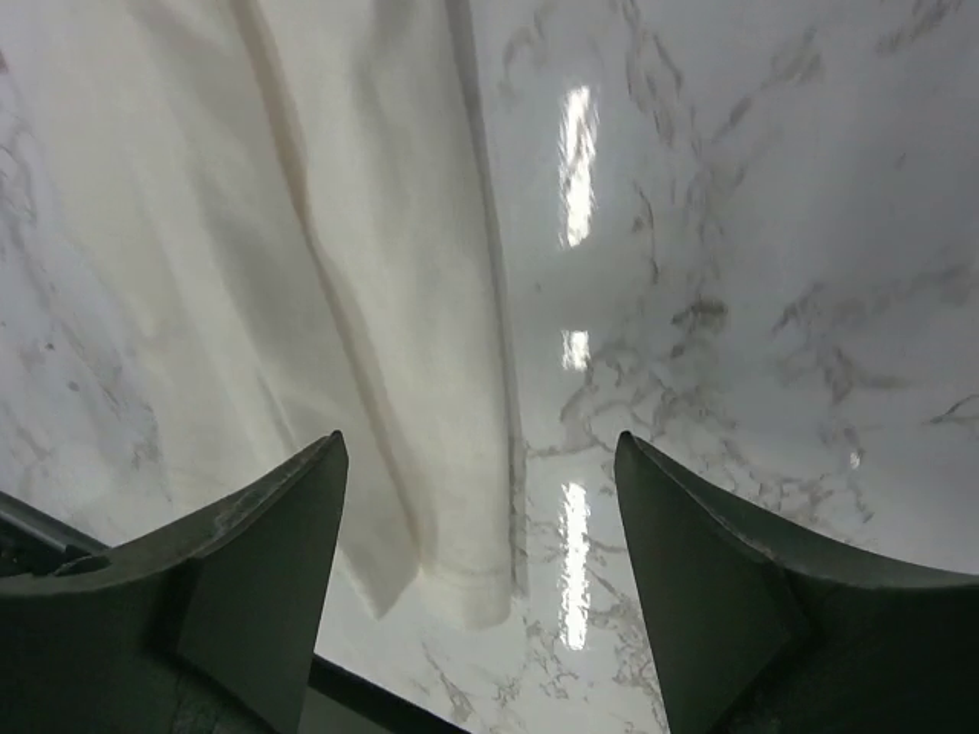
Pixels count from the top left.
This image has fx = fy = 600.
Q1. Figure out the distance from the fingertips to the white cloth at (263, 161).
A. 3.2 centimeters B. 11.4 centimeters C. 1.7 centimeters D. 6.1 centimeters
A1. B

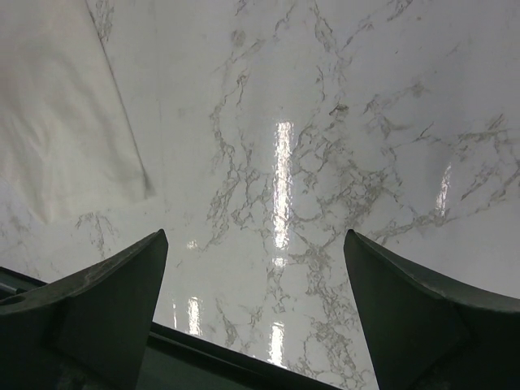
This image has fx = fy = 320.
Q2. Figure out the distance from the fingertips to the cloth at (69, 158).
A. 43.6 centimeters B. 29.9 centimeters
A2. B

